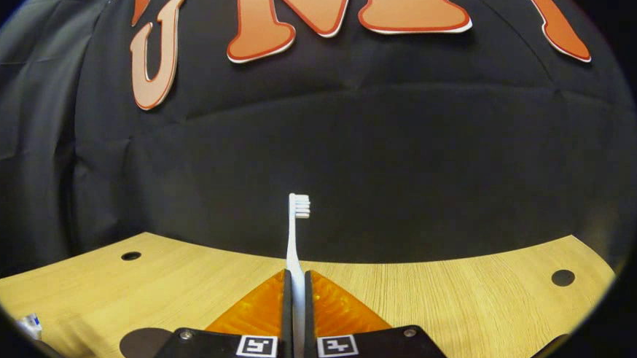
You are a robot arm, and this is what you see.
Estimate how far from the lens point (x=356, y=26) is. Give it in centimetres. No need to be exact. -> Roughly 24 centimetres from the viewpoint.
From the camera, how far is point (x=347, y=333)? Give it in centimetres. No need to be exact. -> 8 centimetres.
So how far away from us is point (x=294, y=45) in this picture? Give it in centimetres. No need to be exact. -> It's 27 centimetres away.
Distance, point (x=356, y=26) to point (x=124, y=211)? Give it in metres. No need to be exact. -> roughly 0.71 metres
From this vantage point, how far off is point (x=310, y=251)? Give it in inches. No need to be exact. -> It's 15 inches away.
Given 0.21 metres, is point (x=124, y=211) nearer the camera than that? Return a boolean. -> False
